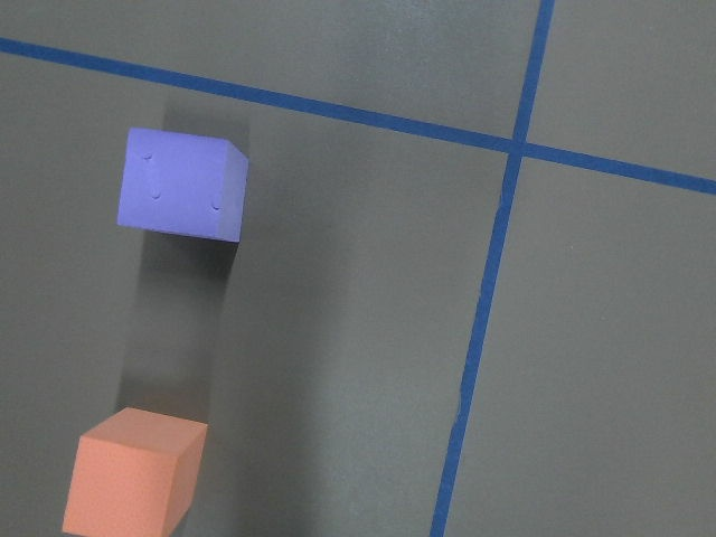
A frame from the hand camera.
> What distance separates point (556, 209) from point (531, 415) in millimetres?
152
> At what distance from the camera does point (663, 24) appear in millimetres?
375
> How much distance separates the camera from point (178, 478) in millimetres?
325
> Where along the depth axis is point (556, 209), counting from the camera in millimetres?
376
